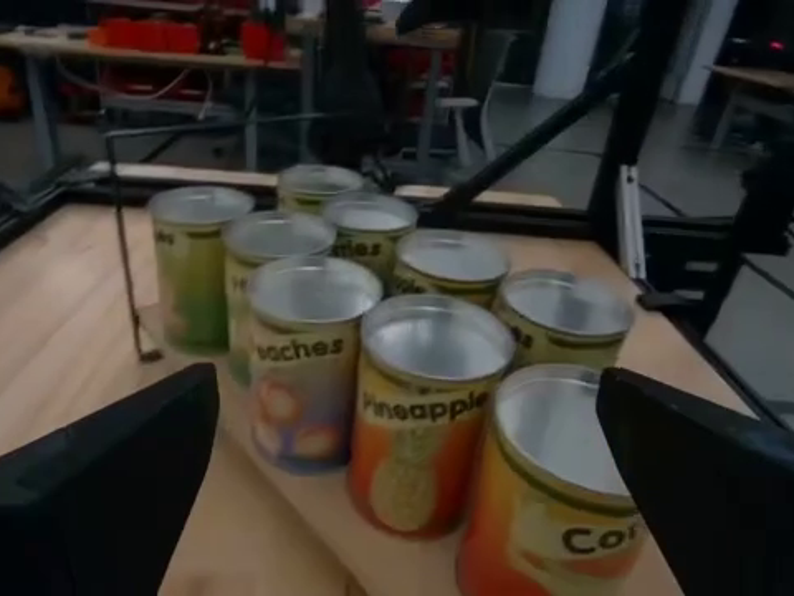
**How far is the yellow-green can at <194, 209> from where the fingertips are? Write numbers in words.**
Twenty-eight centimetres.

**Determine the left-right offset of the Pineapple can at <437, 341> from the fingertips. Write numbers in words.**
Two centimetres to the right.

**I'd like the distance from the camera to the green can at <267, 237>. Write numbers in words.**
Thirty-two centimetres.

**In which direction and by how much should the end effector translate sideways to align with the green can at <267, 237>? Write numbers in words.**
Seven centimetres to the left.

**How much reach is still needed along the approach axis to get level with the Pineapple can at <437, 341>? Write numbers in words.**
Twelve centimetres.

